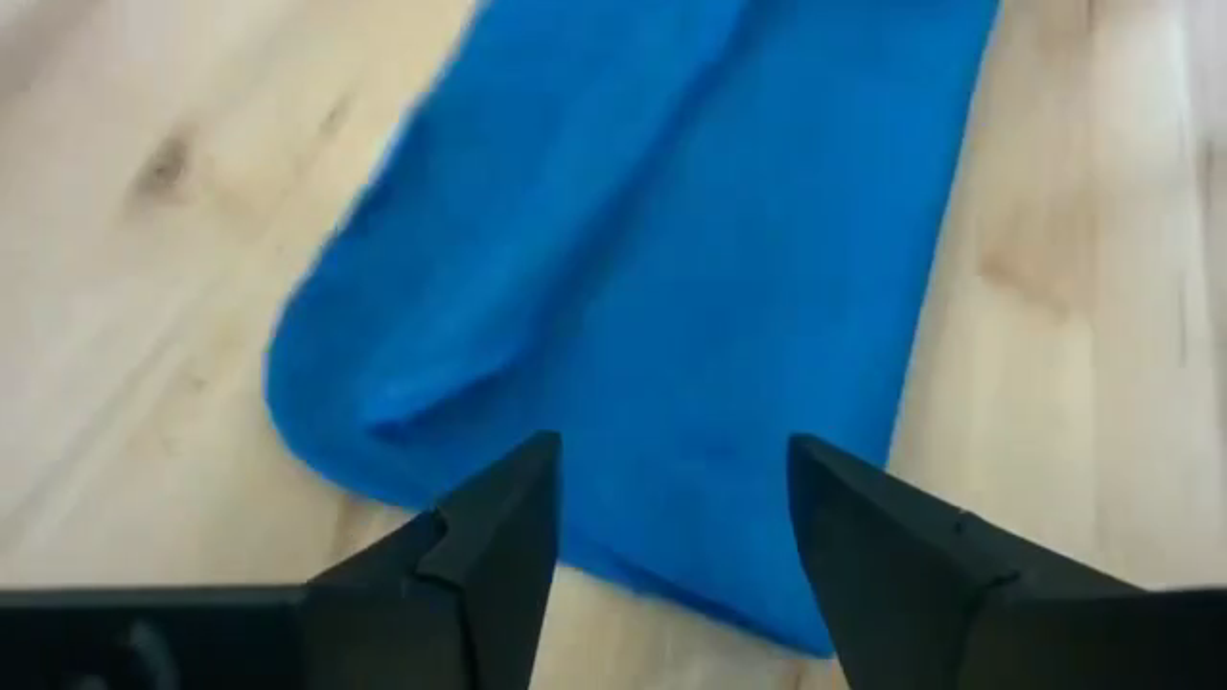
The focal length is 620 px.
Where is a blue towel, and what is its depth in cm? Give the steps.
Location: (620, 271)
Opposite edges: (382, 172), (914, 329)
Apparent size = sqrt((914 - 382)^2 + (329 - 172)^2) = 555 px
Physical size ≈ 14.8 cm
Depth = focal length * physical size / apparent size = 620 * 14.8 / 555 = 16.5 cm
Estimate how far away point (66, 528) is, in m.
0.117
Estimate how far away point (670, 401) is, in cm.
15.1
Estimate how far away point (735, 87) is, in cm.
18.6
